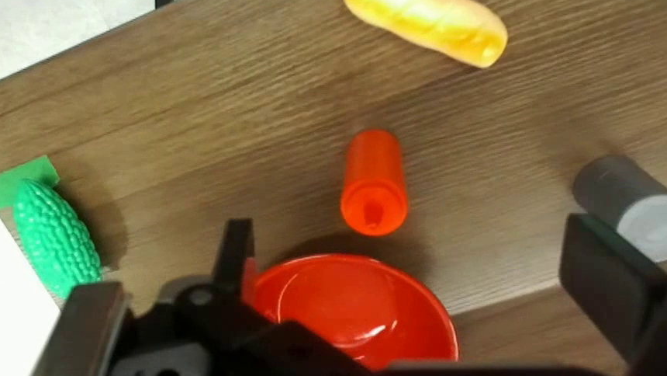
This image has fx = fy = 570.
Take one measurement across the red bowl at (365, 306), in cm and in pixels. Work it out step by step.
Actual size ≈ 13.5 cm
Edges: (275, 265), (457, 355)
Size in pixels = √((457 - 275)² + (355 - 265)²) = 203 px
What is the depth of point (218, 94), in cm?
37.5
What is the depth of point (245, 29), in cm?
35.9
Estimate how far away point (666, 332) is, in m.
0.097
